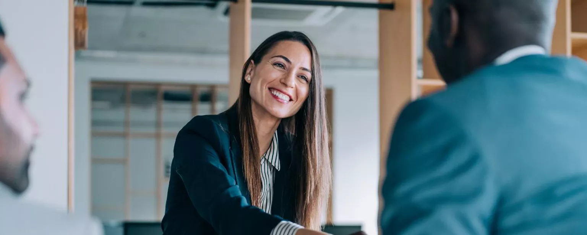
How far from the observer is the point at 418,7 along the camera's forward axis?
6.00m

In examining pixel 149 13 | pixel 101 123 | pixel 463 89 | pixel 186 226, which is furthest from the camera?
pixel 101 123

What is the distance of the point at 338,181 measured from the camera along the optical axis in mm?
10391

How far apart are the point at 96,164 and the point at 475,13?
10.8 metres

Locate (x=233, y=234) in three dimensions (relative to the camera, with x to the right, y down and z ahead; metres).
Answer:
(-0.11, 0.22, 1.20)

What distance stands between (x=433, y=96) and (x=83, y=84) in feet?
29.9

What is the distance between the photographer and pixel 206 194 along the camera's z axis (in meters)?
1.29

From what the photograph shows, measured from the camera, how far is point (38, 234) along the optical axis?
48cm

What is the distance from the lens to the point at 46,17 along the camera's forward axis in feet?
9.10

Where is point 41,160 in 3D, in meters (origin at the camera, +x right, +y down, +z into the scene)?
(-1.07, 0.18, 2.69)

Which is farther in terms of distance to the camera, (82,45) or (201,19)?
(201,19)

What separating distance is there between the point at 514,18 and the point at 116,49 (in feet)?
27.2

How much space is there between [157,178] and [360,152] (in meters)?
3.56

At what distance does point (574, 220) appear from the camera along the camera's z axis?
2.12 feet

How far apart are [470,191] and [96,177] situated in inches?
430

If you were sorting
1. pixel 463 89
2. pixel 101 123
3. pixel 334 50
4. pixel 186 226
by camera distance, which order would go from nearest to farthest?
1. pixel 463 89
2. pixel 186 226
3. pixel 334 50
4. pixel 101 123

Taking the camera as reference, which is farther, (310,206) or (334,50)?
(334,50)

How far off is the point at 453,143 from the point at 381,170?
124 inches

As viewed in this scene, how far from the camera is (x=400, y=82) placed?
11.8 feet

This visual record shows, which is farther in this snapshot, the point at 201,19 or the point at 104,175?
the point at 104,175

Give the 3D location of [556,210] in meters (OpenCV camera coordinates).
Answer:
(0.27, 0.09, 0.64)

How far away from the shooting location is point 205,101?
1080 cm

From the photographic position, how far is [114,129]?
35.7 feet
